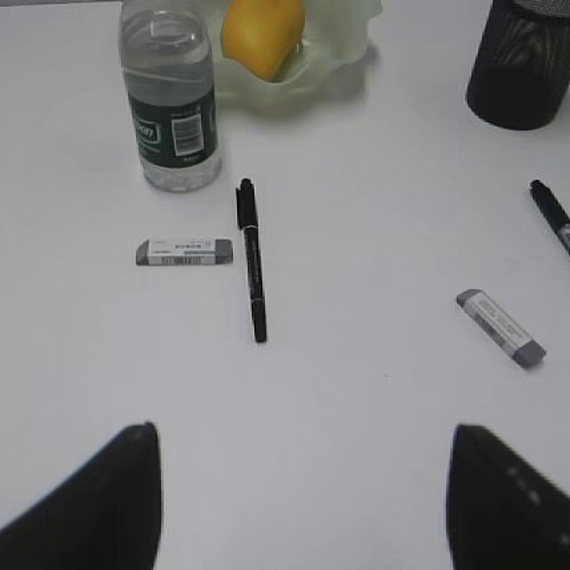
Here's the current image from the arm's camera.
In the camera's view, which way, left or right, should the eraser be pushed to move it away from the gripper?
left
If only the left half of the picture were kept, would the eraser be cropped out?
no
